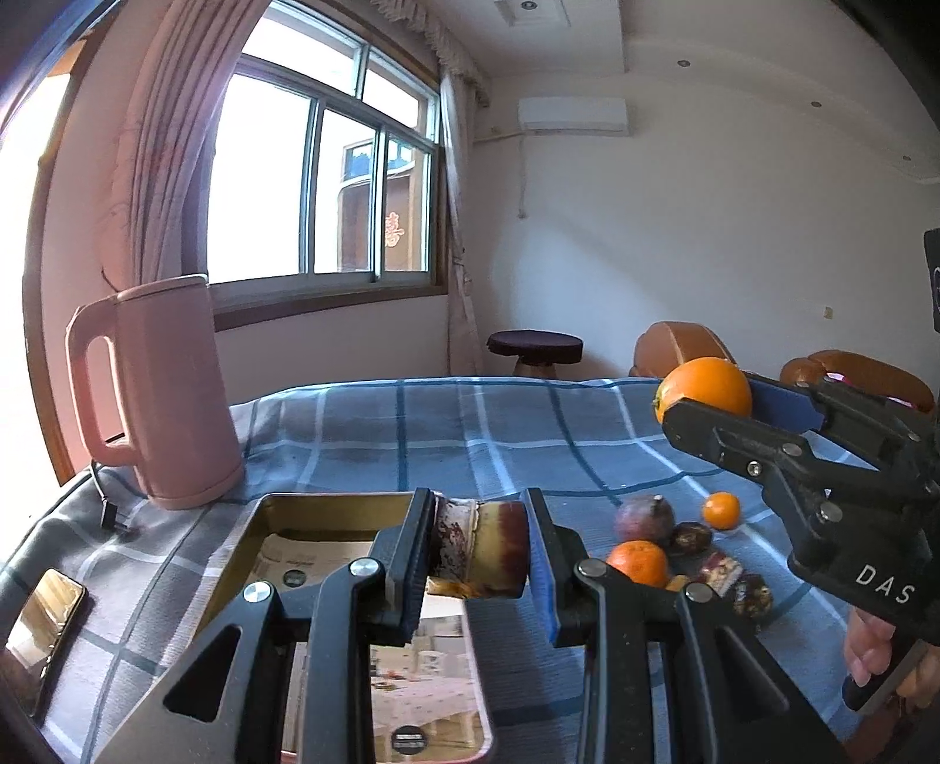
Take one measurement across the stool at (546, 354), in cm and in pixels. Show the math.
True size ≈ 58.6 cm
Endpoints: (488, 349), (581, 358)
Apparent size = sqrt((581 - 488)^2 + (358 - 349)^2) = 93 px
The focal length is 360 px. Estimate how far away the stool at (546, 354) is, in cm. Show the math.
Distance from the camera = focal length * true size / apparent size = 360 * 58.6 / 93 = 226.8 cm
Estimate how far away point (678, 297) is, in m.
2.185
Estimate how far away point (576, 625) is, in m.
0.065
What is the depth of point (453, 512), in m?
0.104
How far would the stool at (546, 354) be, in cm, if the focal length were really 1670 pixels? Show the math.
Distance from the camera = focal length * true size / apparent size = 1670 * 58.6 / 93 = 1052.3 cm
